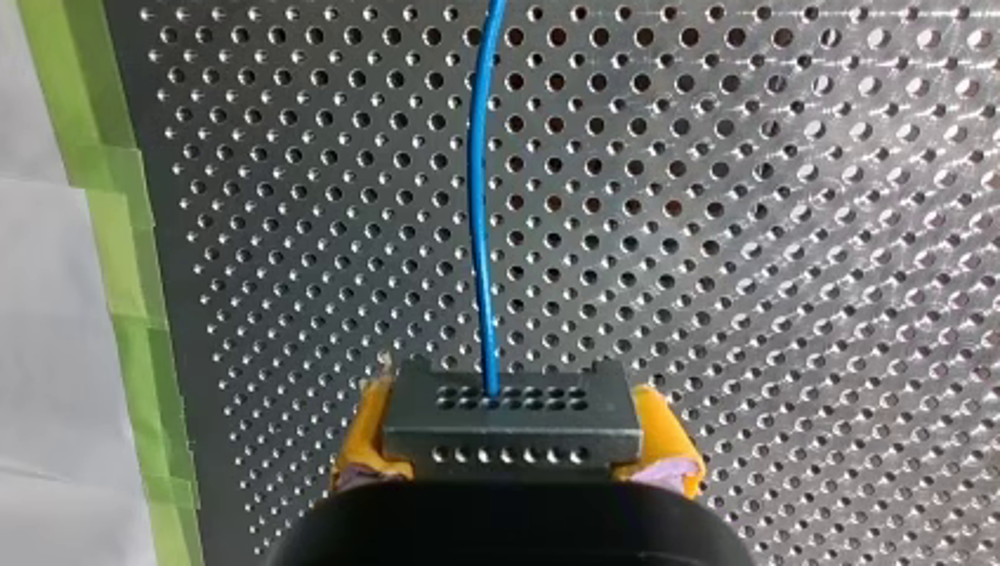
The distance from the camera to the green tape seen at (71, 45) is 14.9 in.
